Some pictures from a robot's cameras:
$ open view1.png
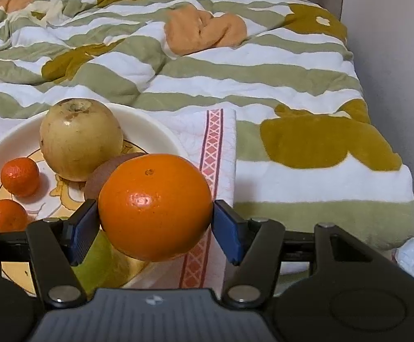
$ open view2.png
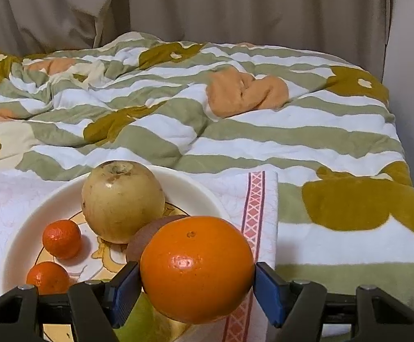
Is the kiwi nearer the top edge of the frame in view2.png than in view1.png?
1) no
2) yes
1

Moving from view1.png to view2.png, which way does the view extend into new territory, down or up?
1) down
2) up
2

